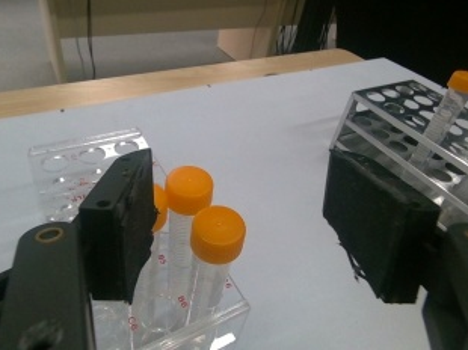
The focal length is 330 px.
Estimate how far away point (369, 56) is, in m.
1.368
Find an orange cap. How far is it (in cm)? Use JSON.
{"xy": [219, 230], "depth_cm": 12.3}
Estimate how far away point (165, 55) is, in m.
2.148
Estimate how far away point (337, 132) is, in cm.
37.2
